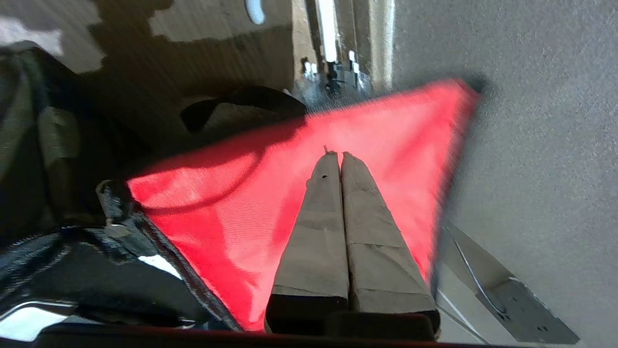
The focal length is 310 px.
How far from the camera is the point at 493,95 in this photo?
256 mm

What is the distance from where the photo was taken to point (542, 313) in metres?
0.387

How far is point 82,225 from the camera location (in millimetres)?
146

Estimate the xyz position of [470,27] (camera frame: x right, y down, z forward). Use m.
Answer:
(0.124, -0.115, 0.239)

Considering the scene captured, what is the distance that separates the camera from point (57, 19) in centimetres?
22.7

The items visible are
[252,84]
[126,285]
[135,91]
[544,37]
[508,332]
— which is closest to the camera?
[544,37]

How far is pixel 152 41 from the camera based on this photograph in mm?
271

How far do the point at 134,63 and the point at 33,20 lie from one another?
0.069 m

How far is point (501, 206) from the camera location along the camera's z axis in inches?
13.16

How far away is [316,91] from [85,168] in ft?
0.937

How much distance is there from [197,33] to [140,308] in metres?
0.253

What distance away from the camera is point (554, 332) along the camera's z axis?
0.388m

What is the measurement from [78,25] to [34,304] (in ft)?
0.649

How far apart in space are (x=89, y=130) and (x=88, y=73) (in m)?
0.111

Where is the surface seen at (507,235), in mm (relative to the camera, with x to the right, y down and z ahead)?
(227, 66, 357)

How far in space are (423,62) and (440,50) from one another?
1.13 inches

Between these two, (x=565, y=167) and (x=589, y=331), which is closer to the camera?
(x=565, y=167)

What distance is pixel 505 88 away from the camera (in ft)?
0.795

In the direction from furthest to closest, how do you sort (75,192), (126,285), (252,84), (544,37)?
1. (252,84)
2. (126,285)
3. (544,37)
4. (75,192)

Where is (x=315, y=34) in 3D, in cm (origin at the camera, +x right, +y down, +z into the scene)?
(0.7, -16.3, 35.6)

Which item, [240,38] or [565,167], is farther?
[240,38]

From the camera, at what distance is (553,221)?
11.03 inches

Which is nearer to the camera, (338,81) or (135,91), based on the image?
(135,91)
